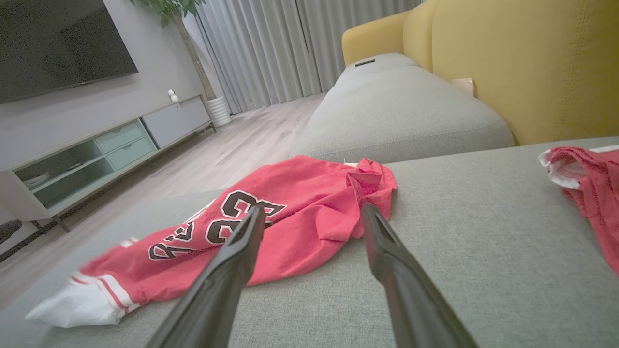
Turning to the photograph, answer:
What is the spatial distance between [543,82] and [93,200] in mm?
2844

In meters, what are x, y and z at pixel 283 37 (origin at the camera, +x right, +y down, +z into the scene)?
(-0.376, -2.197, 3.317)

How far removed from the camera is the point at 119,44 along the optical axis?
7.372 ft

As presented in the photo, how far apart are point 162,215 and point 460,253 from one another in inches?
19.32

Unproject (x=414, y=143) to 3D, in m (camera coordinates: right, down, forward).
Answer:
(0.244, -0.118, 0.555)

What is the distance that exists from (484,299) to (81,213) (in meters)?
2.526

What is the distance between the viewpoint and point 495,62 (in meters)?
0.603

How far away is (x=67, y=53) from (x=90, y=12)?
50.7 cm

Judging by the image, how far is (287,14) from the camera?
315.8 centimetres

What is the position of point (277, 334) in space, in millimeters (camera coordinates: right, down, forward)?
(-26, 113, 190)

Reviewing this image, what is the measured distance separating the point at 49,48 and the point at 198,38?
6.738ft

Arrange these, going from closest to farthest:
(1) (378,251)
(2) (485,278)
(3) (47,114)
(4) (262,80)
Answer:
(1) (378,251), (2) (485,278), (3) (47,114), (4) (262,80)

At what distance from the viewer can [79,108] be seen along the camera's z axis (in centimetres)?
196.2

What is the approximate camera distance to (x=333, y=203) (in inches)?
10.70

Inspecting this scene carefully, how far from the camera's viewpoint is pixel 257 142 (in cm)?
214.5

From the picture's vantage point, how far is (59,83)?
1769 millimetres

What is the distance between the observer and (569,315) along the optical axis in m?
0.145

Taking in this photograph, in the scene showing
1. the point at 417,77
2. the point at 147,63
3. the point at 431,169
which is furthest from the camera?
the point at 147,63

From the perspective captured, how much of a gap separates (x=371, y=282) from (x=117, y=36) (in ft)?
10.640

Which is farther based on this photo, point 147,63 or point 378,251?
point 147,63

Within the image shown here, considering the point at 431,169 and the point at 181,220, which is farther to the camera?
the point at 181,220

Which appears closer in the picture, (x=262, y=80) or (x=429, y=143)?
(x=429, y=143)

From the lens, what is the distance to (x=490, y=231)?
0.216 m
